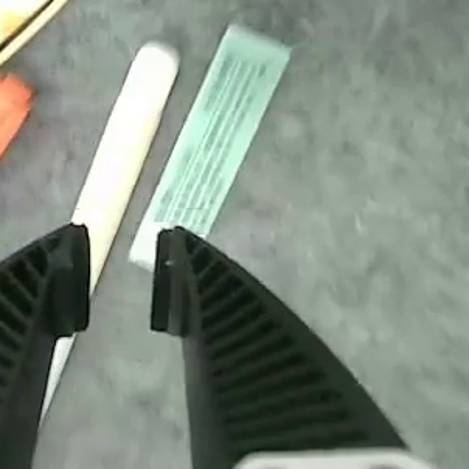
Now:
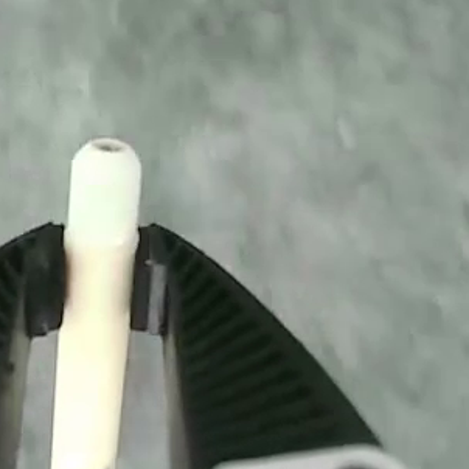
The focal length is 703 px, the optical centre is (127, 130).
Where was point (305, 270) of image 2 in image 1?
hidden
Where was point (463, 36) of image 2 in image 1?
[456, 142]
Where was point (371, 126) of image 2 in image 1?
[387, 221]
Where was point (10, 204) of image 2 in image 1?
hidden
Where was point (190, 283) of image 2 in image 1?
on the gripper
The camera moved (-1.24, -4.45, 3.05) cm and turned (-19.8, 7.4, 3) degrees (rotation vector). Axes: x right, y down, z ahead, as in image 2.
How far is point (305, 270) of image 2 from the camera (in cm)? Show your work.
Same point in image 1: hidden, so can't triangulate
Depth by eye ≈ 18.2 cm
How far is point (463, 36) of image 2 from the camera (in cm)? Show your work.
Same point in image 1: (456, 142)
Lens distortion: small
Corrected for the turn = (456, 142) rotated by (19.8, -7.4, -3) degrees = (360, -119)
Disparity in y = -119 − 36 = -155 px
Pixels from centre = -119 − 130 = -249 px
Depth = (focal length × move down − pixels from centre × move ahead) / disparity = (703 × (-4.45) − (-249) × 3.05) / (-155) = (-3128.35 − (-759.45)) / (-155) = -2368.9 / (-155) = 15.3 cm
